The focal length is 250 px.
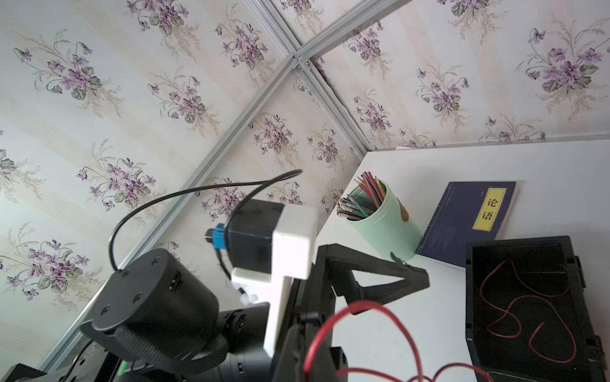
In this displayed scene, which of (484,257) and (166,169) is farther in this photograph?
(166,169)

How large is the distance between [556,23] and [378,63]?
0.331 metres

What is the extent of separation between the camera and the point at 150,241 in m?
0.585

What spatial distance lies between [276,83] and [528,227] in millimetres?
642

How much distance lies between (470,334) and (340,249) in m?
0.258

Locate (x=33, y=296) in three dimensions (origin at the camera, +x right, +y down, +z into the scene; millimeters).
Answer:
(-554, 201, 505)

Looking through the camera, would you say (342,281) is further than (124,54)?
No

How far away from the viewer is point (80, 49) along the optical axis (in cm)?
51.7

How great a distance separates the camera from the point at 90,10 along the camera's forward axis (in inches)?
20.52

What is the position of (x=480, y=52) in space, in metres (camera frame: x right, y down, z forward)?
(0.341, -0.251, 0.508)

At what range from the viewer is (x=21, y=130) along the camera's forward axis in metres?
0.480

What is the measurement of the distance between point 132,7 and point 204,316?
669 millimetres

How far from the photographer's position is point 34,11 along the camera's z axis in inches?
18.79

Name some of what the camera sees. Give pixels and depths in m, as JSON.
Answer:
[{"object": "mint cup", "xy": [387, 233], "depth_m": 0.509}, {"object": "yellow label", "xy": [492, 209], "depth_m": 0.491}, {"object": "book", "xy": [454, 222], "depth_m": 0.528}, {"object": "black bin", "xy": [520, 243], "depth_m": 0.370}]

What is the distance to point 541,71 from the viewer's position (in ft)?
1.540

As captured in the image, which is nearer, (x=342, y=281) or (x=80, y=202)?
(x=342, y=281)

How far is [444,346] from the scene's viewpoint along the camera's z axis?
41.8 centimetres

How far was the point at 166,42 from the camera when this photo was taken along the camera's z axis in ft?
1.964
